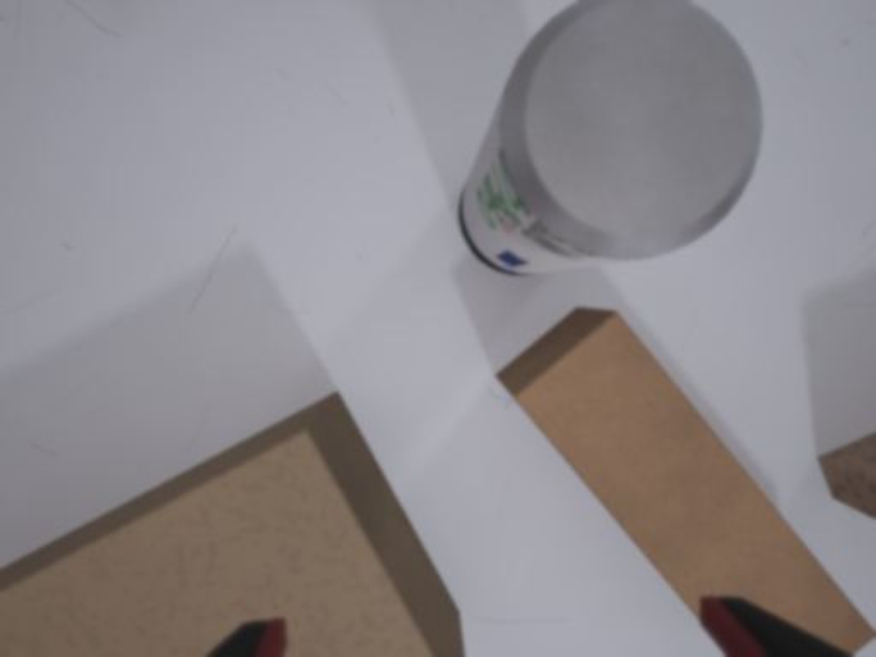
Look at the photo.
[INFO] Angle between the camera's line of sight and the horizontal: 86 deg
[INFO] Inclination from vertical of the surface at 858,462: 0 deg
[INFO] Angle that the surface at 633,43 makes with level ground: 0 deg
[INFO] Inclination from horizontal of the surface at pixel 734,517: 0 deg
